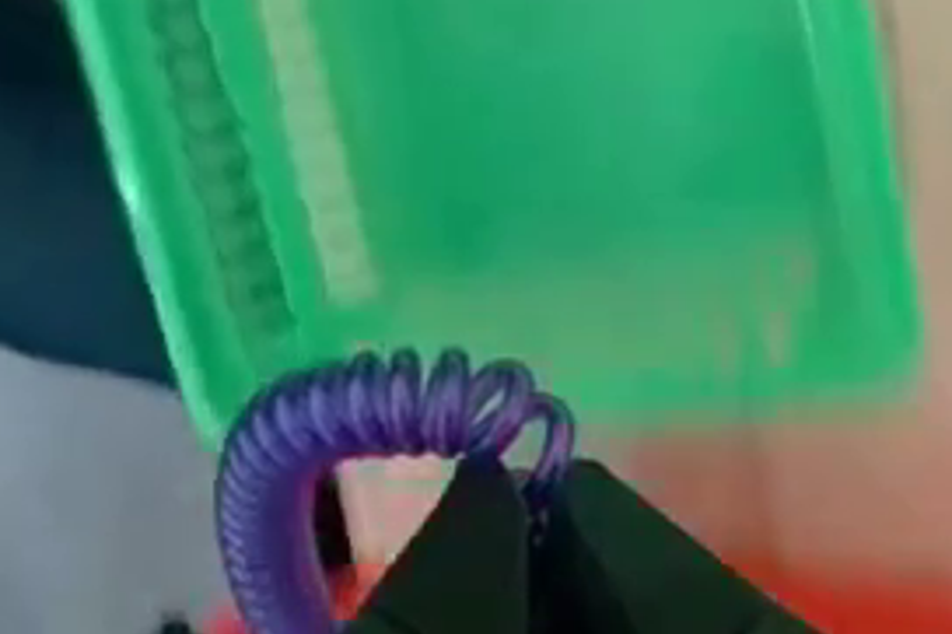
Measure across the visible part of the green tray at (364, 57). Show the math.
True size ≈ 12.5 cm
Edges: (90, 66), (873, 41)
Apparent size = √((873 - 90)² + (66 - 41)²) = 783 px
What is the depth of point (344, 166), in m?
0.225
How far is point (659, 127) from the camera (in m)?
0.201
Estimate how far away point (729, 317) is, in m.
0.204
